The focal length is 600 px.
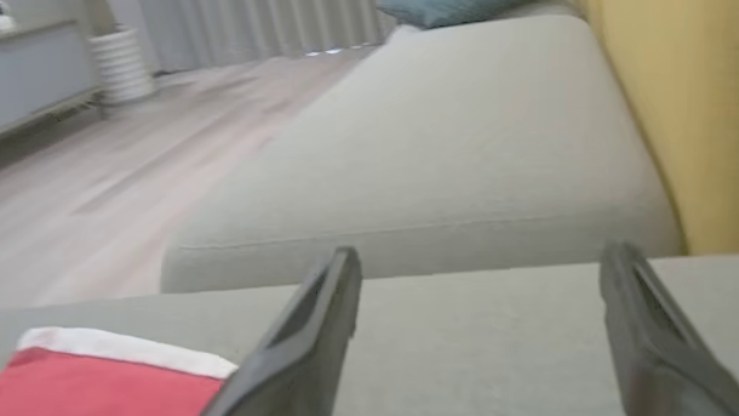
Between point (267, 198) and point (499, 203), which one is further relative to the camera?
point (267, 198)

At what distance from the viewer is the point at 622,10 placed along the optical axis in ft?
3.092

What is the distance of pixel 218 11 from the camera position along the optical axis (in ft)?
13.157

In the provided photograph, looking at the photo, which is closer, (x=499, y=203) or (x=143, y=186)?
(x=499, y=203)

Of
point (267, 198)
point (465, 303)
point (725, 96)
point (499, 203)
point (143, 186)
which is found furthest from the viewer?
point (143, 186)

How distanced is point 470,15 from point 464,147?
102.1cm

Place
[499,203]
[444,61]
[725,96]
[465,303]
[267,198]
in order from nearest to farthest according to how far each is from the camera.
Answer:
1. [465,303]
2. [725,96]
3. [499,203]
4. [267,198]
5. [444,61]

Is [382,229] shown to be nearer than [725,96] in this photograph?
No

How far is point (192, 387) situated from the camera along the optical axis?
0.945 feet

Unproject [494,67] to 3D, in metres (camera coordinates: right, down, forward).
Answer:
(0.213, -0.240, 1.001)

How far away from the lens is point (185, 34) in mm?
4135

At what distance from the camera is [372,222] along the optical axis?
611 millimetres

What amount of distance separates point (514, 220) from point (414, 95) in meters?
0.407

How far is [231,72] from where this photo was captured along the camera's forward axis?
3832 millimetres

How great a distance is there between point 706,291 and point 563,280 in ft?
0.288

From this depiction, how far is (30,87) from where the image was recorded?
283.1 centimetres

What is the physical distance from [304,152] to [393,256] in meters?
0.239

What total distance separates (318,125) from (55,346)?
0.592 metres

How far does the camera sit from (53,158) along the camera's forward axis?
267.3 cm

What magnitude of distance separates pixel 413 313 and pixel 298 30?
375.9cm

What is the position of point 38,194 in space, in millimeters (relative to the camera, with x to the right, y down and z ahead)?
(-1117, -44, 2239)

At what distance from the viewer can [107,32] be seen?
11.470ft

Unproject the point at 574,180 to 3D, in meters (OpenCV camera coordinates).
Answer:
(0.205, -0.028, 0.575)
